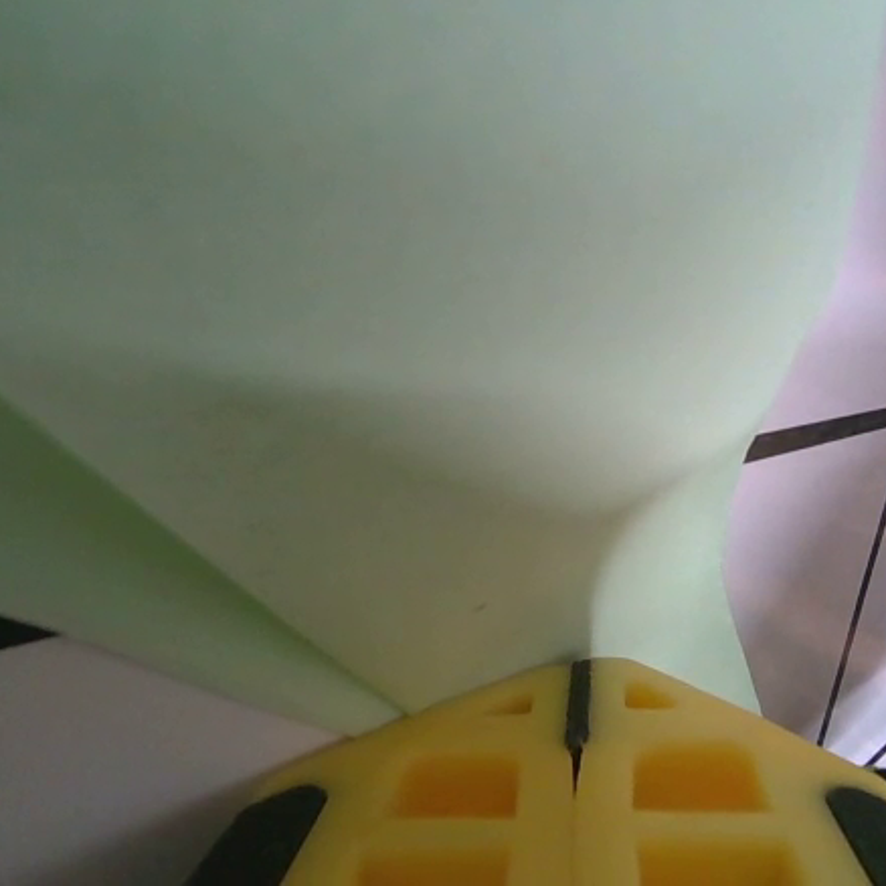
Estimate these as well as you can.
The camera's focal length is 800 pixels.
Operator: I need the distance from the fingertips to the thin pale mint-green paper sheet at 363,219. Answer in inches.
Robot: 2.4 inches away.
